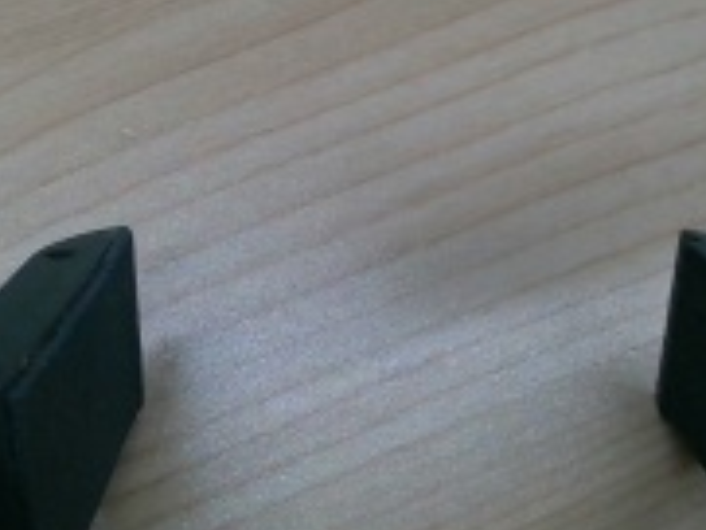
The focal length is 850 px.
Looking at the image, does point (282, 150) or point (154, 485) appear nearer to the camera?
point (154, 485)

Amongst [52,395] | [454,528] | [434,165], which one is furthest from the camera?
[434,165]

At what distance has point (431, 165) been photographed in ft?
0.404

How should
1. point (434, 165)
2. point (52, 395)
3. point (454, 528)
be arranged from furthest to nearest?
1. point (434, 165)
2. point (454, 528)
3. point (52, 395)

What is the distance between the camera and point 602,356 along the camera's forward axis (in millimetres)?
110

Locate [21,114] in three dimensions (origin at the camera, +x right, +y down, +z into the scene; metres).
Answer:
(-0.050, -0.023, 0.124)

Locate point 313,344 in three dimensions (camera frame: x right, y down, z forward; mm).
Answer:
(-5, 10, 109)

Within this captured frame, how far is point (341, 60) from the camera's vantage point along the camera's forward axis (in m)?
0.132

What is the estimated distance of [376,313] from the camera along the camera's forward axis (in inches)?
4.40

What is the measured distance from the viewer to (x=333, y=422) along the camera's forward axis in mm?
105

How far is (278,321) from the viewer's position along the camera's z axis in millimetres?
110

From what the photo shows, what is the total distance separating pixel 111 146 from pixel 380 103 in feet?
0.133

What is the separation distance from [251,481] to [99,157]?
0.172 feet

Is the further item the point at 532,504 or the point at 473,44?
the point at 473,44

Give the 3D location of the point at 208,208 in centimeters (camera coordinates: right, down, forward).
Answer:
(-2.0, -0.8, 11.8)

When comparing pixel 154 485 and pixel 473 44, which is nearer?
pixel 154 485

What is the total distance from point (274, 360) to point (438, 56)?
56 millimetres

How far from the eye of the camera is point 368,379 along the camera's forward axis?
0.107 m

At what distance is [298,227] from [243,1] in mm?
44

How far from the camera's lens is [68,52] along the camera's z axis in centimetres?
13.0

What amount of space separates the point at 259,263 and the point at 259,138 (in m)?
0.021

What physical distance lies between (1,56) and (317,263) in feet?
0.202

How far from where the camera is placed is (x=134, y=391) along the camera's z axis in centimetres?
10.0
